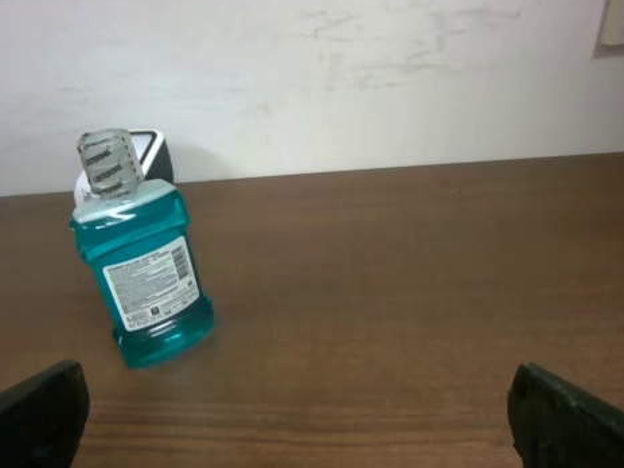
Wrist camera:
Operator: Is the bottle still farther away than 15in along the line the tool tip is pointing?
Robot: no
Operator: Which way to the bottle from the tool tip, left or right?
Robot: left
